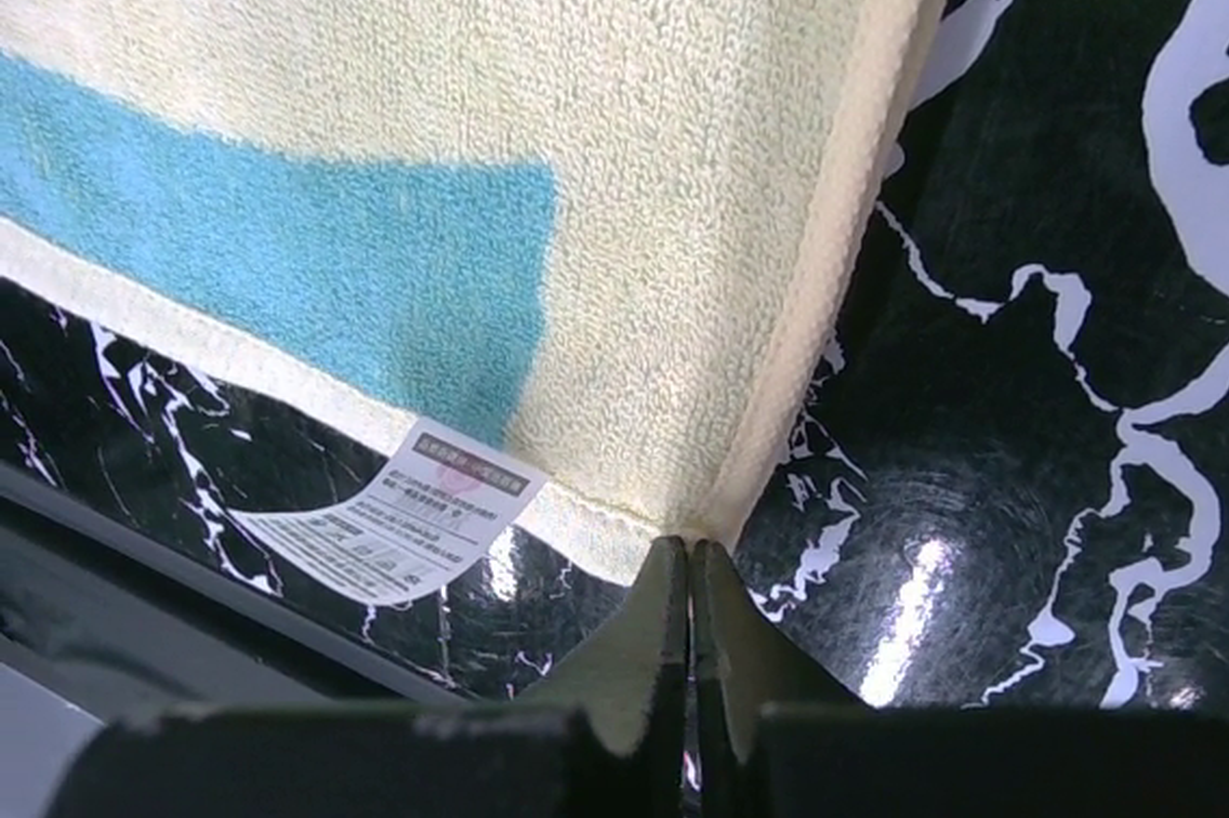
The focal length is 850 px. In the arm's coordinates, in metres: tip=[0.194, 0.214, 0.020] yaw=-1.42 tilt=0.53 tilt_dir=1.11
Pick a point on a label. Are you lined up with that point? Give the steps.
Label: pixel (429, 516)
Spot straight below the gripper: (721, 520)
Gap right in the image ≈ -0.067 m
Gap up in the image ≈ -0.017 m
Image right, in the arm's axes = (cos(yaw), sin(yaw)) = (cos(-1.42), sin(-1.42)) = (0.150, -0.989)
Image up, in the arm's axes = (-sin(yaw), cos(yaw)) = (0.989, 0.150)
Move = gap right * image right + gap up * image up = -0.067 * (0.150, -0.989) + (-0.017) * (0.989, 0.150) = (-0.027, 0.064) m
Target = tip + move = (0.194, 0.214) + (-0.027, 0.064) = (0.167, 0.278) m
Length of the move = sqrt((-0.027)^2 + 0.064^2) = 0.069 m
Lined up (within 0.02 m)? 0.069 >= 0.02, so no
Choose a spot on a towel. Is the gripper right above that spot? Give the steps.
Towel: pixel (522, 182)
Spot straight below the gripper: (721, 520)
Gap right in the image ≈ -0.029 m
Gap up in the image ≈ 0.061 m
Image right, in the arm's axes = (cos(yaw), sin(yaw)) = (cos(-1.42), sin(-1.42)) = (0.150, -0.989)
Image up, in the arm's axes = (-sin(yaw), cos(yaw)) = (0.989, 0.150)
Move = gap right * image right + gap up * image up = -0.029 * (0.150, -0.989) + 0.061 * (0.989, 0.150) = (0.056, 0.038) m
Target = tip + move = (0.194, 0.214) + (0.056, 0.038) = (0.250, 0.252) m
Length of the move = sqrt(0.056^2 + 0.038^2) = 0.068 m
Lined up (within 0.02 m)? 0.068 >= 0.02, so no
